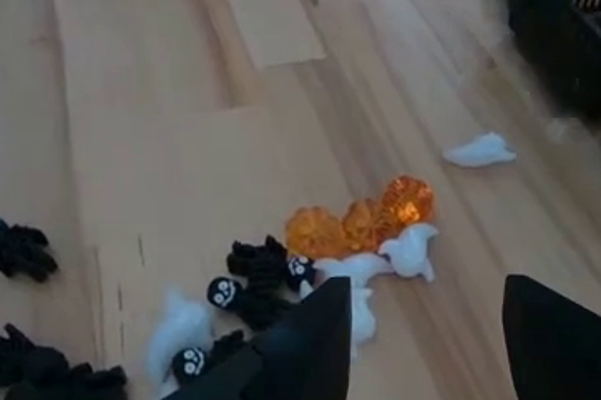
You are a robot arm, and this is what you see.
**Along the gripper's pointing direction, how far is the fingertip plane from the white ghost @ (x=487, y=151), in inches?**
About 6.4 inches along the axis.

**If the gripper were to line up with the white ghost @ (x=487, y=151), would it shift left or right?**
From what I can see, right.

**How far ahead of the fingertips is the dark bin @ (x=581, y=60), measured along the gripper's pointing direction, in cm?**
Looks like 19.0 centimetres.

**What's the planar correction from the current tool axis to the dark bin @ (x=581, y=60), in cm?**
You'd move 9.4 centimetres to the right and 2.9 centimetres up.

